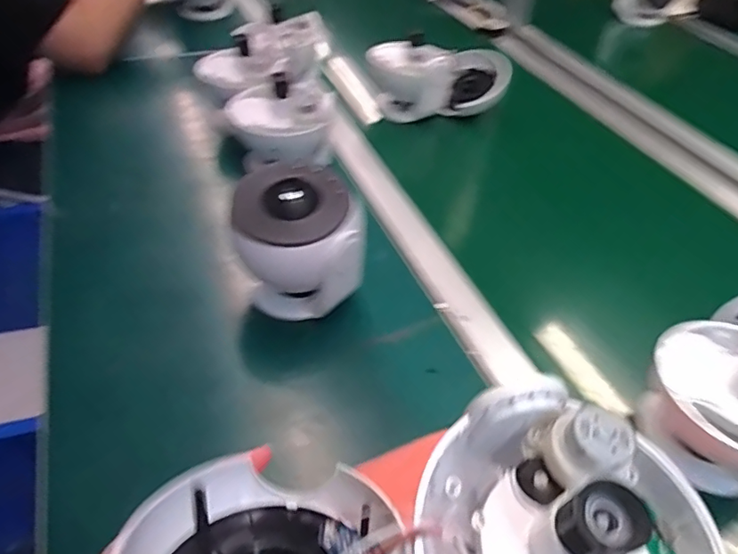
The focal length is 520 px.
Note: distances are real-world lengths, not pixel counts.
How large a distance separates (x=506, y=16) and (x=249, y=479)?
105.8cm

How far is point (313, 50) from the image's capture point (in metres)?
0.766

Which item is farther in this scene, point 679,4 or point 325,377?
point 679,4

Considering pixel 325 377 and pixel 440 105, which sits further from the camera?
pixel 440 105

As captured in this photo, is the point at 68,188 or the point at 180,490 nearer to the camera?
the point at 180,490

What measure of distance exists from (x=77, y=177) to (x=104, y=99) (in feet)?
0.654

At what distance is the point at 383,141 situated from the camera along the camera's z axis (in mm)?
821

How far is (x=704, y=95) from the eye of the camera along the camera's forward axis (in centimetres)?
149.5

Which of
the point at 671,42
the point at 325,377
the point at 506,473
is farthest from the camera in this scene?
the point at 671,42

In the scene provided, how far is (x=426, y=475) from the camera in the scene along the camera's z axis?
0.691 feet

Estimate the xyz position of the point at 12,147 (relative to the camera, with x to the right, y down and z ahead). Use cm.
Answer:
(-62.1, -22.5, 90.6)

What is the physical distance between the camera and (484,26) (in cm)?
106.1

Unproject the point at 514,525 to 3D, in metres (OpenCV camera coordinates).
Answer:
(0.058, 0.100, 0.208)

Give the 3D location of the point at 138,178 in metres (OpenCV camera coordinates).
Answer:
(-0.274, -0.117, 0.619)

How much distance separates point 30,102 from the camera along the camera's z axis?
0.916 meters

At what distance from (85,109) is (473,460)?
716 mm

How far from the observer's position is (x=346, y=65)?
88.57 inches

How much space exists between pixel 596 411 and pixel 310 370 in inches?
11.96

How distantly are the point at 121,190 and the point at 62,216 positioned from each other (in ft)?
0.226

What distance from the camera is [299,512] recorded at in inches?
10.51

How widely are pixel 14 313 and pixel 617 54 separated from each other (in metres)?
1.410

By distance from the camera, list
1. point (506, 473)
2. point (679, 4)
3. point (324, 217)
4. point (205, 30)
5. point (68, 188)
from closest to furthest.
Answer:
1. point (506, 473)
2. point (324, 217)
3. point (68, 188)
4. point (205, 30)
5. point (679, 4)

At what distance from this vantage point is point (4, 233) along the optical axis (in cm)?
83.6
